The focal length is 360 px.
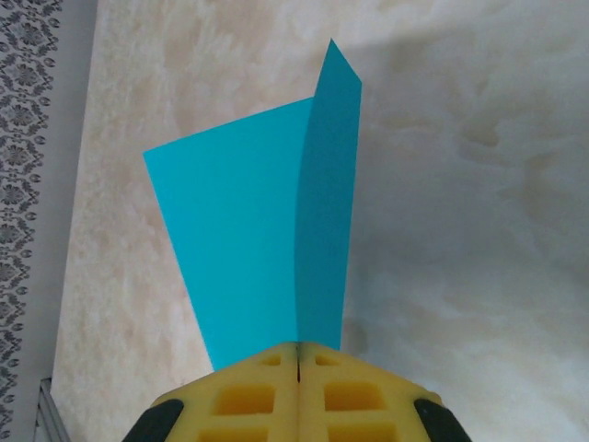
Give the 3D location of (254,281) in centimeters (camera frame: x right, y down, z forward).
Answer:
(-1.4, 2.0, 12.7)

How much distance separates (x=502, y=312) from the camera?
122 mm

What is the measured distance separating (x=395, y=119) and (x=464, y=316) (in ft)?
0.281

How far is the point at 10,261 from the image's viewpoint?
0.546 meters

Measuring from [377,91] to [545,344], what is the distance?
0.119m

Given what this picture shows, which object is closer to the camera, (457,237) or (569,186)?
(569,186)

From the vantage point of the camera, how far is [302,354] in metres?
0.082

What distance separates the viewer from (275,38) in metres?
0.220

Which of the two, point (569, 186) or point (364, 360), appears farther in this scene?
point (364, 360)

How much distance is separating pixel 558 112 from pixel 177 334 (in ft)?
0.891

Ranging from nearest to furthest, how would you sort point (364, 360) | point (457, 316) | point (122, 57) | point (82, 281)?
point (457, 316)
point (364, 360)
point (122, 57)
point (82, 281)

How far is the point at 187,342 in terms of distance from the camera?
27.1 cm

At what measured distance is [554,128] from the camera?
0.115 metres

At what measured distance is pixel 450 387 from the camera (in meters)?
0.133

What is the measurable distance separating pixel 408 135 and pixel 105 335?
1.278 ft

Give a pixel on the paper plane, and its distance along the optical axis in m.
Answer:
(254,215), 0.123 m

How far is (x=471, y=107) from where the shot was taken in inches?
5.29

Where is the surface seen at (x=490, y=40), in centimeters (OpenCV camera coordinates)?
(7.2, -6.7, 13.1)
